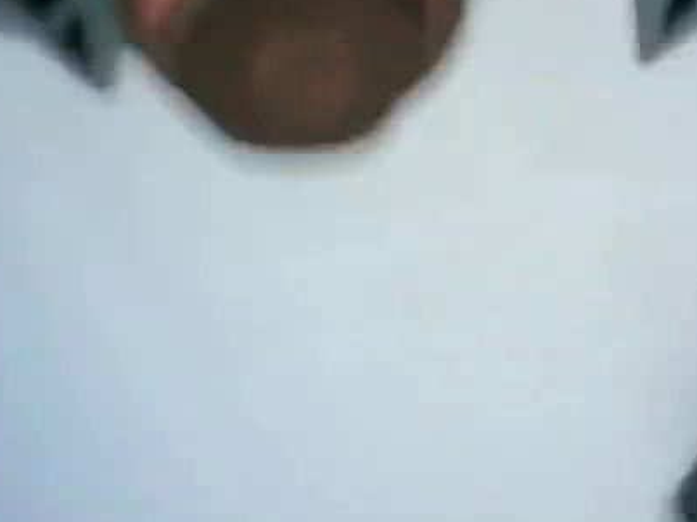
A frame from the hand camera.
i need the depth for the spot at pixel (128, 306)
0.206 m
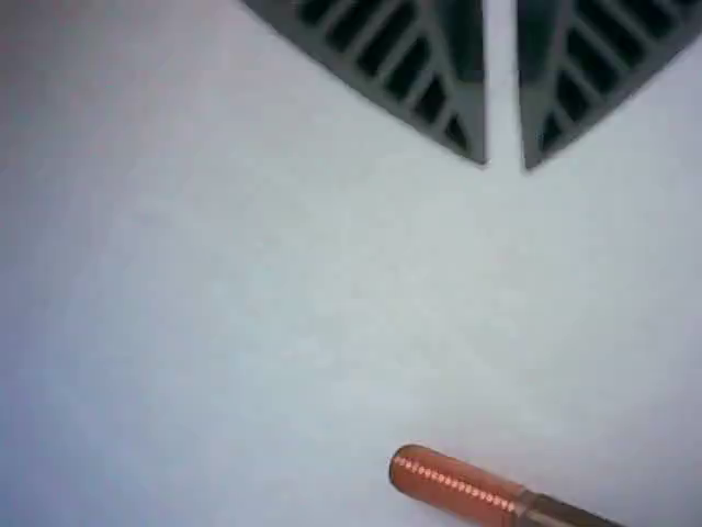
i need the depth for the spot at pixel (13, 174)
0.177 m
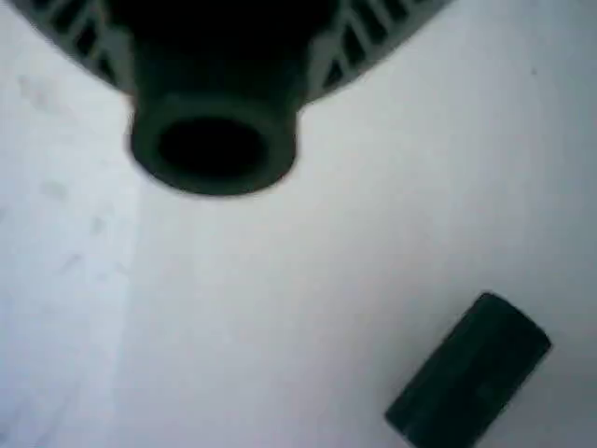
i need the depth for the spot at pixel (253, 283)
0.220 m
